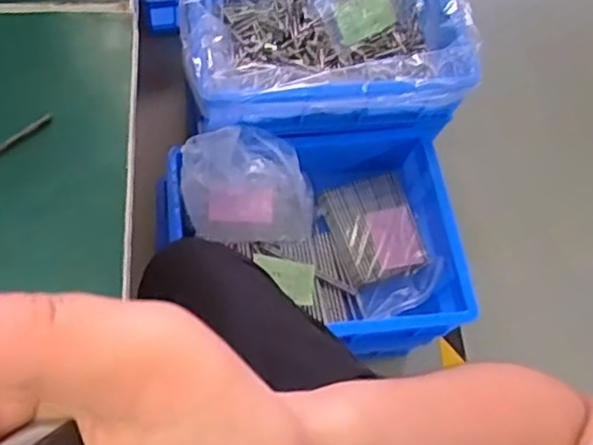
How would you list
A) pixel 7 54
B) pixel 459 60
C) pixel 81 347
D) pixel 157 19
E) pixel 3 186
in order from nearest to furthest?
1. pixel 81 347
2. pixel 3 186
3. pixel 7 54
4. pixel 459 60
5. pixel 157 19

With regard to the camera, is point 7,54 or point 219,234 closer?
point 7,54

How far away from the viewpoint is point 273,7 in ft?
3.319

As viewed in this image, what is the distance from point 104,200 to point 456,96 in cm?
66.3

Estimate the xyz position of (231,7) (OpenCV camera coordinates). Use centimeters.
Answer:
(-10.3, -34.5, 102.7)

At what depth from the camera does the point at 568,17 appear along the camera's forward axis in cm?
137.1

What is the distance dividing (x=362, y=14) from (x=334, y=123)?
16.5cm

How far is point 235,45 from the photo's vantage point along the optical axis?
3.251ft

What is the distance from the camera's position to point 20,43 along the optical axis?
390 mm

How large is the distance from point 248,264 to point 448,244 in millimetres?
398

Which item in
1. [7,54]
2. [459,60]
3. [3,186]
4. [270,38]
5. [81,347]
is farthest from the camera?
[270,38]

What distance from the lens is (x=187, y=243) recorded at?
69.0cm

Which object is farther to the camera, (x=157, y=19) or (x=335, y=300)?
(x=157, y=19)

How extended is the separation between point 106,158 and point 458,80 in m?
0.636

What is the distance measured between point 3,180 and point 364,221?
714mm

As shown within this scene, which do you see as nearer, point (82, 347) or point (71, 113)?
point (82, 347)

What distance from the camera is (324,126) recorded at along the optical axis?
3.315 ft

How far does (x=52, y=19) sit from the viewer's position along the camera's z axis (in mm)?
396

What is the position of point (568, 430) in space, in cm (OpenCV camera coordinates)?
(10.2, 7.8, 26.8)

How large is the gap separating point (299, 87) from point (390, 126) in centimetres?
18.2

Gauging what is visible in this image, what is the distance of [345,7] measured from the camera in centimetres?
95.7

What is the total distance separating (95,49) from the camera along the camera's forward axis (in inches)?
15.27

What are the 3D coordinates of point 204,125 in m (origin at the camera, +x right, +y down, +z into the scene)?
(-0.127, -0.134, 0.894)
